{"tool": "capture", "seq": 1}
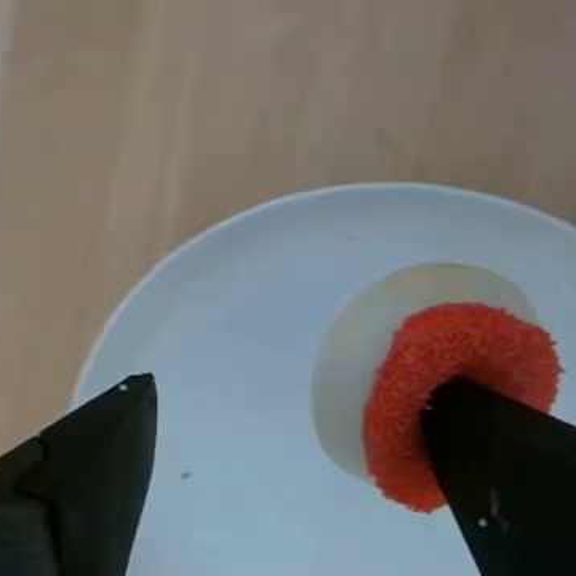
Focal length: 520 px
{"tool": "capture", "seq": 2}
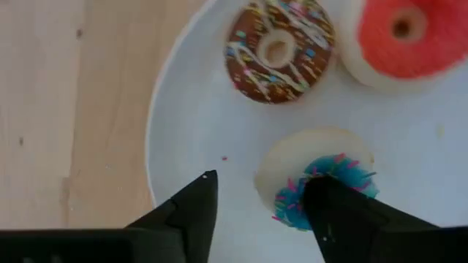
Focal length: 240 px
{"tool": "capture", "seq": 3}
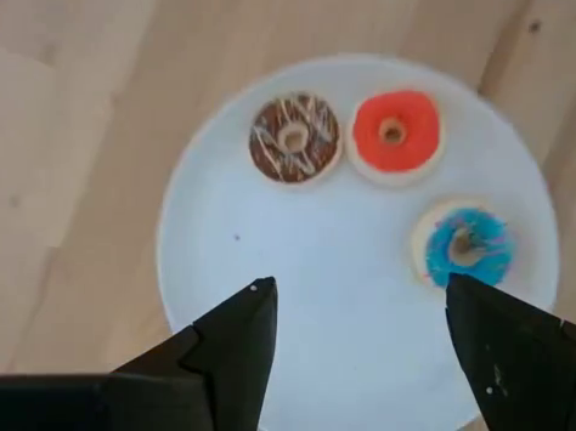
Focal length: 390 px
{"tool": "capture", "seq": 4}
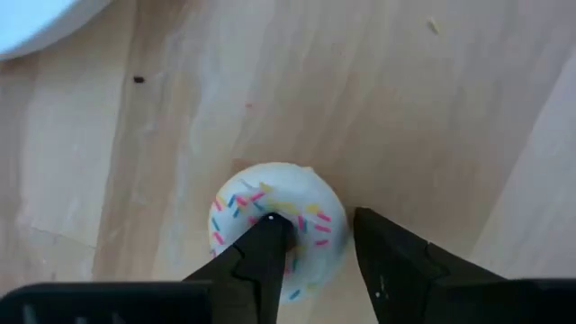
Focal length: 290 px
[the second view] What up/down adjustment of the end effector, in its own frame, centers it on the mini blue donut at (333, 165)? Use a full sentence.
Looking through the wrist camera, the vertical separation between the gripper's forward line and the mini blue donut at (333, 165) is 1.5cm up.
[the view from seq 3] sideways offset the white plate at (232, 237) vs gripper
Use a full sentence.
Seen from the wrist camera, the white plate at (232, 237) is offset from the fingertips by 5.9cm to the left.
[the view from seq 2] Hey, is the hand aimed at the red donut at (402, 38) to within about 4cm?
No
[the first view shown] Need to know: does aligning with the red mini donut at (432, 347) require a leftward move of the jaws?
No
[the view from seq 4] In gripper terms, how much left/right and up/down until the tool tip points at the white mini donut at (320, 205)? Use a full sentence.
To aim the arm at the white mini donut at (320, 205), jog it 0.0cm to the right and 0.8cm up.
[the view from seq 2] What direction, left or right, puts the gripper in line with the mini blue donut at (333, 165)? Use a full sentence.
For alignment with the mini blue donut at (333, 165), the direction of travel is right.
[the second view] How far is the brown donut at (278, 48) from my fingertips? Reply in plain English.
Straight-line range from the fingertips to the brown donut at (278, 48): 5.7cm.
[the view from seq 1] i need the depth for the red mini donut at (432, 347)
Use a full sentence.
The depth of the red mini donut at (432, 347) is 9.5cm.
